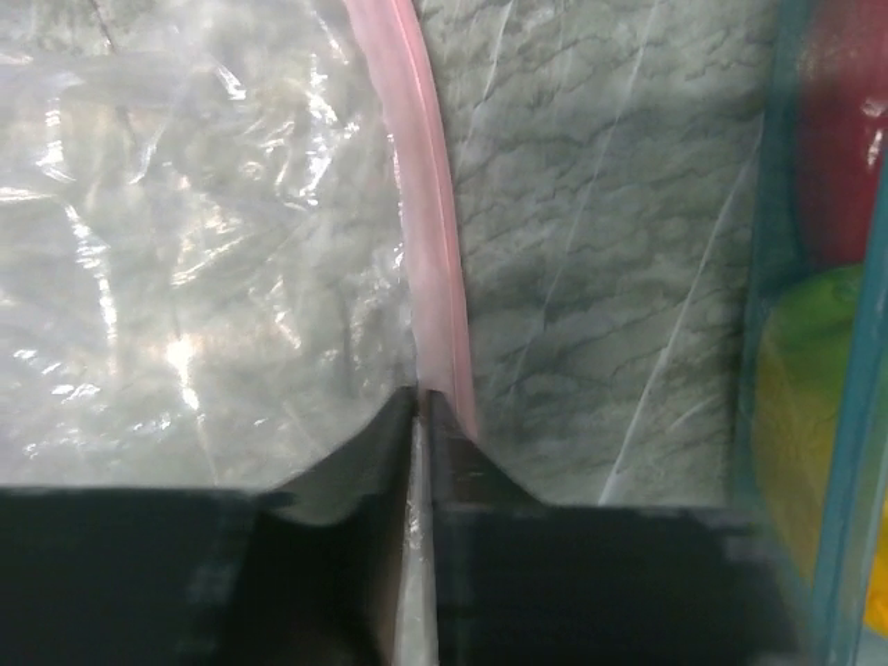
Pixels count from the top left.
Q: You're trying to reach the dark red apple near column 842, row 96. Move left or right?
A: Right
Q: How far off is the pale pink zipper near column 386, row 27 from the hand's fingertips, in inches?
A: 3.7 inches
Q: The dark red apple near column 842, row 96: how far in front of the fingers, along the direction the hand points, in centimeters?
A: 4.5 centimeters
